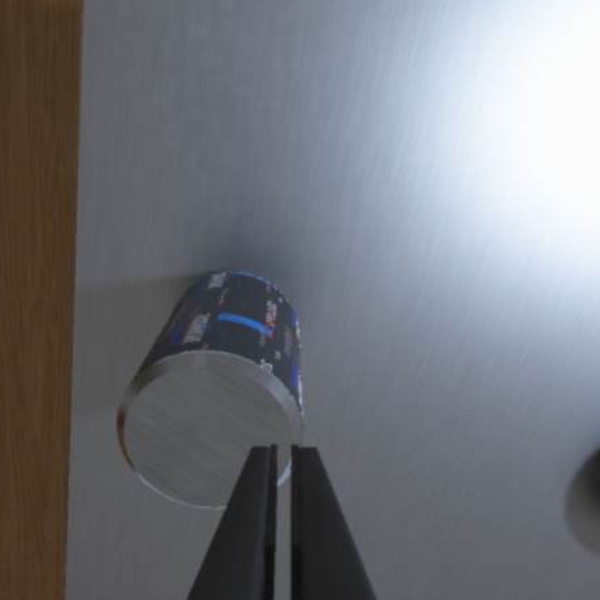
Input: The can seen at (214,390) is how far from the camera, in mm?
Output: In camera coordinates, the can seen at (214,390) has a depth of 189 mm.
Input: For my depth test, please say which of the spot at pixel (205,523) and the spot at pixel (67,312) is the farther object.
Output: In this photo, of the spot at pixel (205,523) and the spot at pixel (67,312), the more distant one is the spot at pixel (67,312).
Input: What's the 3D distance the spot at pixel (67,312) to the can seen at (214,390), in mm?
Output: The spot at pixel (67,312) and the can seen at (214,390) sit about 891 mm from each other.
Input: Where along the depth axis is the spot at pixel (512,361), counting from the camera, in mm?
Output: The distance from the camera to the spot at pixel (512,361) is 311 mm.
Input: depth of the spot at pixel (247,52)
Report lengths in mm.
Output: The z-distance from the camera to the spot at pixel (247,52) is 252 mm.
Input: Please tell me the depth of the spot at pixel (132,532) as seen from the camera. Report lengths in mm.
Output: The spot at pixel (132,532) appears at a camera distance of 351 mm.
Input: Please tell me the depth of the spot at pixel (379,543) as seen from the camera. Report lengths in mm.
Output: The distance between the camera and the spot at pixel (379,543) comes out to 357 mm.
